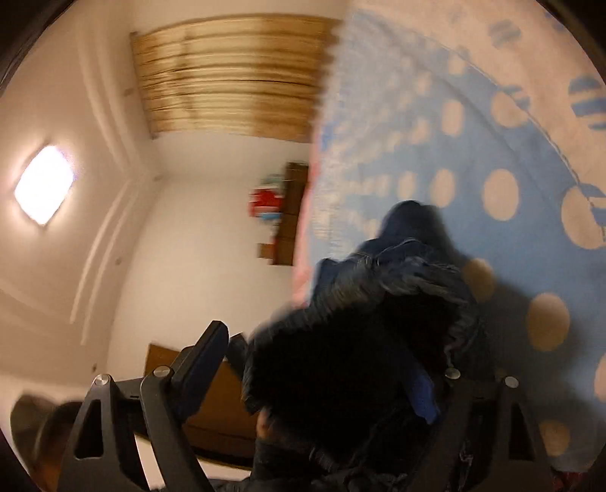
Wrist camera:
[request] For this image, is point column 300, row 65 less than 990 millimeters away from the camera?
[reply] No.
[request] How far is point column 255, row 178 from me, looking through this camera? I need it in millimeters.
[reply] 3081 millimeters.
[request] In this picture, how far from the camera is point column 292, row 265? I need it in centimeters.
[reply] 274.8 centimeters.
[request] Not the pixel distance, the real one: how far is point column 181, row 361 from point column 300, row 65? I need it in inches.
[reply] 92.6 inches.
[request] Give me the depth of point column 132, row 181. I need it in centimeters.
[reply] 229.9 centimeters.
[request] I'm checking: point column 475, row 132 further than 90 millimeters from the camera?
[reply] Yes.
